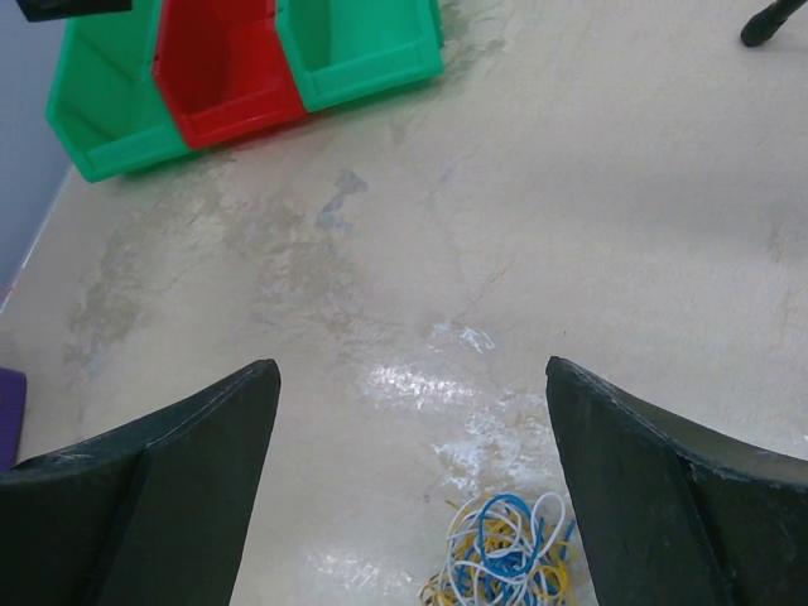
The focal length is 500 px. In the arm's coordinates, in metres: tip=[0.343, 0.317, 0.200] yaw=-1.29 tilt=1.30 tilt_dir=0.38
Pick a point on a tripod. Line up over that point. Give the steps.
Tripod: pixel (766, 22)
Going straight down, the gripper lands at: (509, 449)
Offset right in the picture ≈ 0.193 m
Offset up in the picture ≈ 0.259 m
Picture right, in the arm's axes = (cos(yaw), sin(yaw)) = (cos(-1.29), sin(-1.29)) = (0.277, -0.961)
Picture up, in the arm's axes = (-sin(yaw), cos(yaw)) = (0.961, 0.277)
Move = offset right · picture right + offset up · picture up = 0.193 · (0.277, -0.961) + 0.259 · (0.961, 0.277) = (0.302, -0.114) m
Target = tip + move = (0.343, 0.317) + (0.302, -0.114) = (0.645, 0.203) m
Length of the move = √(0.302² + (-0.114)²) = 0.323 m
Already lined up (within 0.02 m)? 0.323 ≥ 0.02, so no
